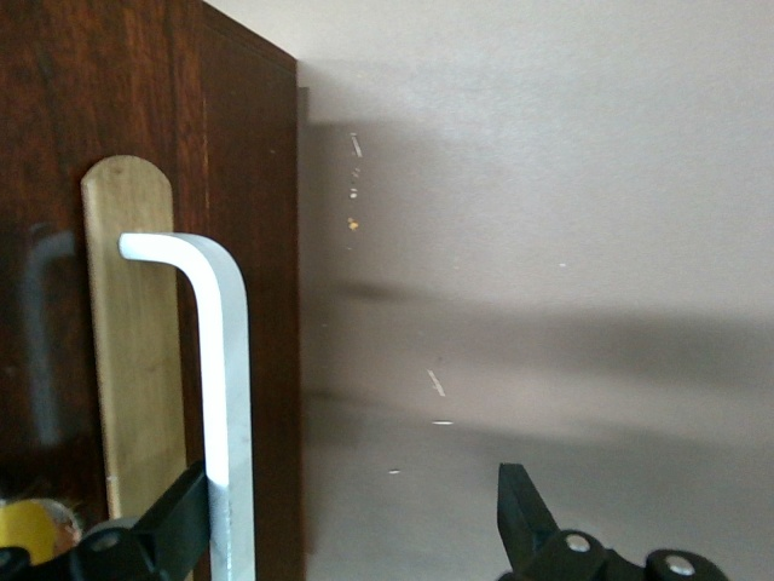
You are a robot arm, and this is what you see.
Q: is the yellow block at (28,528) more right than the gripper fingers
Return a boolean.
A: False
